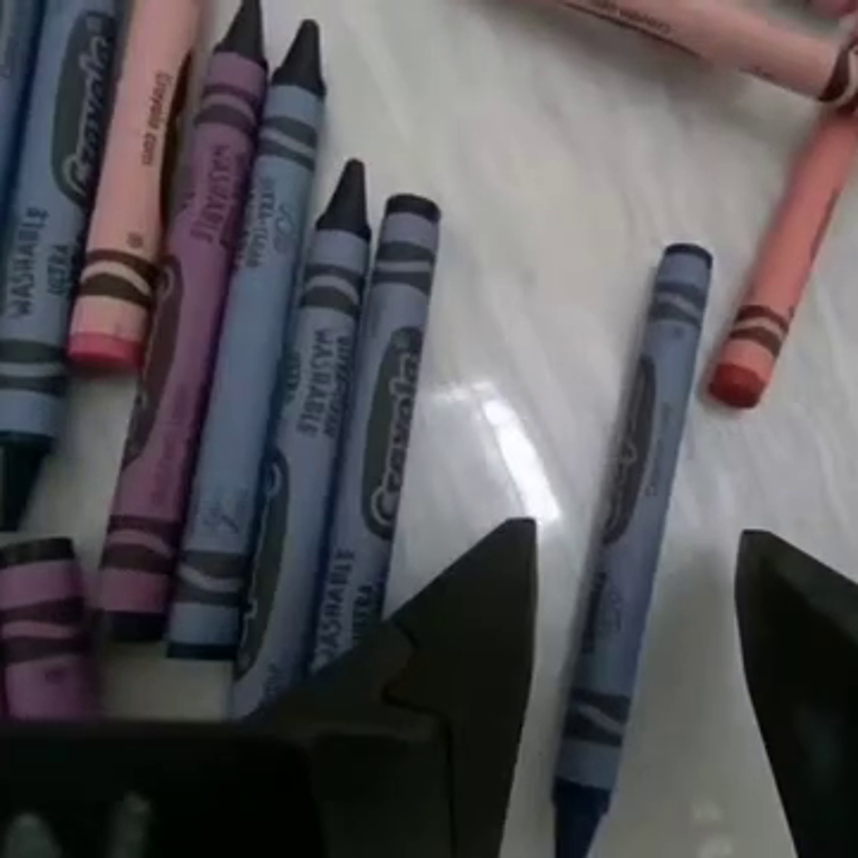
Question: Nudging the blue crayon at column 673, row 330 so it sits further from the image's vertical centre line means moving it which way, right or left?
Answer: right

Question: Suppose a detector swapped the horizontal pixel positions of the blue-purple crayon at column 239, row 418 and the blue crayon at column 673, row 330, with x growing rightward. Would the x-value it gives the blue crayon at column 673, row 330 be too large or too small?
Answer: too small

